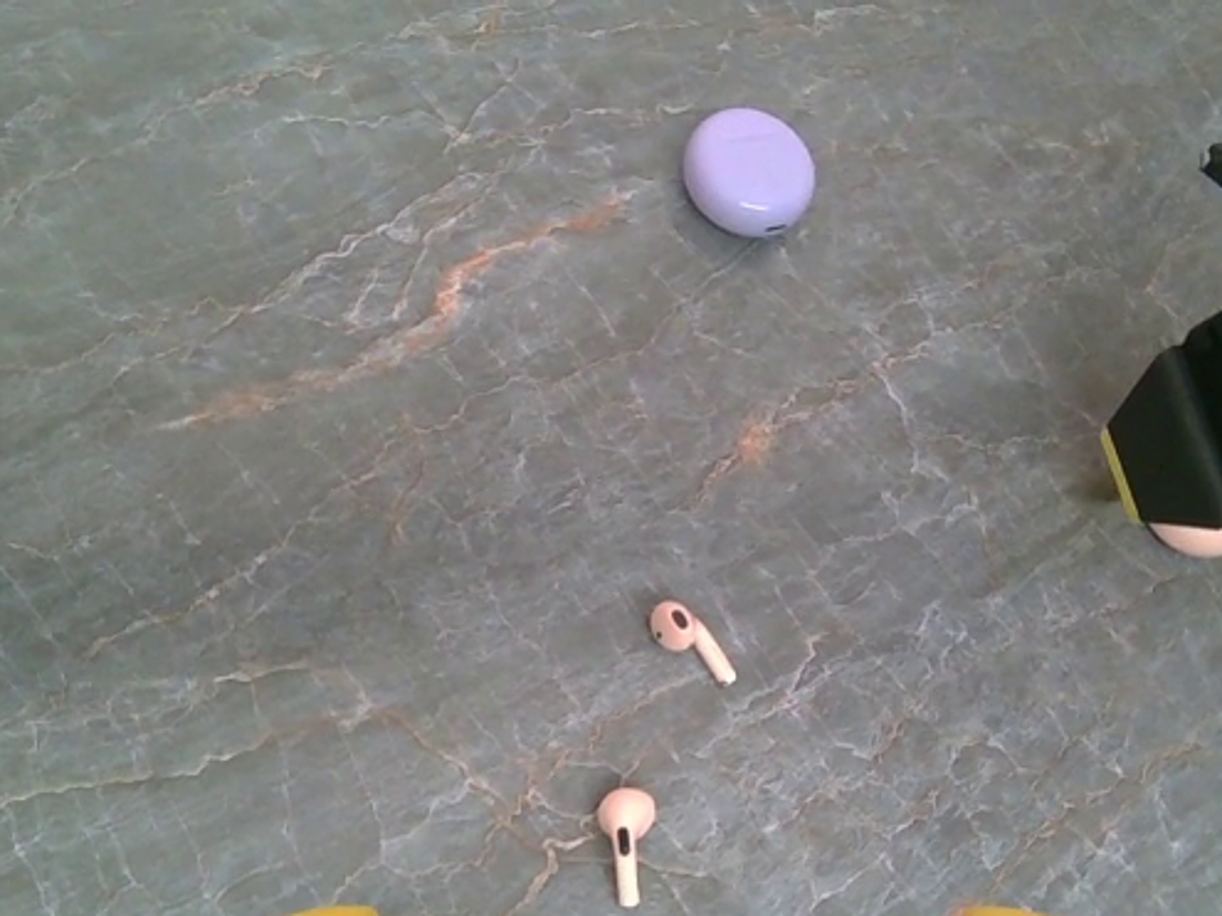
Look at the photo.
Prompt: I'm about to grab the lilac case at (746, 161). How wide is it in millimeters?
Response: 48mm, roughly.

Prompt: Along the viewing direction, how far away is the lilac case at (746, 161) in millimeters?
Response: Around 349mm.

